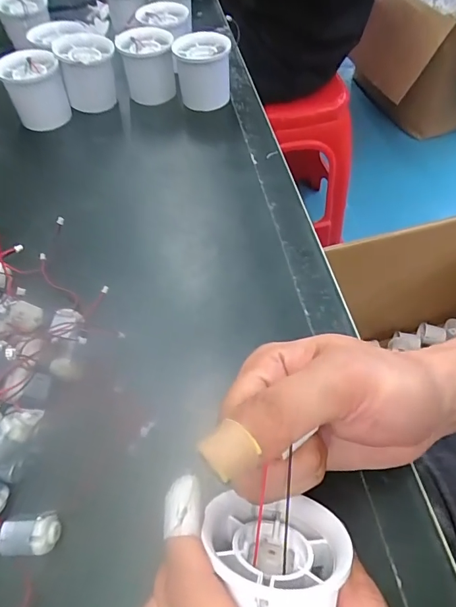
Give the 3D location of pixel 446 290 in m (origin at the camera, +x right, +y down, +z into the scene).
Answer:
(0.507, -0.030, 0.953)

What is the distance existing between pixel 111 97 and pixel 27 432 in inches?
13.90

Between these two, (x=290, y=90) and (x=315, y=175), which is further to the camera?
(x=315, y=175)

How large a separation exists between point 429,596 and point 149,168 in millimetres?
368

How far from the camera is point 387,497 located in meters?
0.211

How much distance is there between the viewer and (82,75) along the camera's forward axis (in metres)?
0.407

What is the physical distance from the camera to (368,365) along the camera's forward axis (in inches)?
6.27

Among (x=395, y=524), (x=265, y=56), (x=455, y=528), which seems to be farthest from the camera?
(x=265, y=56)

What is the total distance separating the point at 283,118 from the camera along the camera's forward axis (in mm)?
921

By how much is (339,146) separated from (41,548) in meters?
1.024

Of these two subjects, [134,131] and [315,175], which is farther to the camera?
[315,175]

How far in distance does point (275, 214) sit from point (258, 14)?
2.489ft

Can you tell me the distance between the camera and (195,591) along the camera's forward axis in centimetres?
13.2

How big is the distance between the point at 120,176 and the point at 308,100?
0.728 meters

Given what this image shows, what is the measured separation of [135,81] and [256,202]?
0.199 m

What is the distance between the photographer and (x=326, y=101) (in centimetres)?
95.3

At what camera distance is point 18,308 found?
9.85 inches

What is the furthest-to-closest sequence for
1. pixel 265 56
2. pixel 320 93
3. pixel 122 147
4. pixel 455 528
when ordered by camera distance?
pixel 320 93 > pixel 265 56 > pixel 122 147 > pixel 455 528

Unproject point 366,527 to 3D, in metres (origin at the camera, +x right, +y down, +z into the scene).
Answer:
(0.069, 0.112, 0.205)

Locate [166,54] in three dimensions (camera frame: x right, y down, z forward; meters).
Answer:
(-0.059, -0.238, 0.393)

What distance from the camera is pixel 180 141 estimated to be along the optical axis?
0.400 meters

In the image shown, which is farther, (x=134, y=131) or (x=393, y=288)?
(x=393, y=288)

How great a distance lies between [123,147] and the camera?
0.401 m
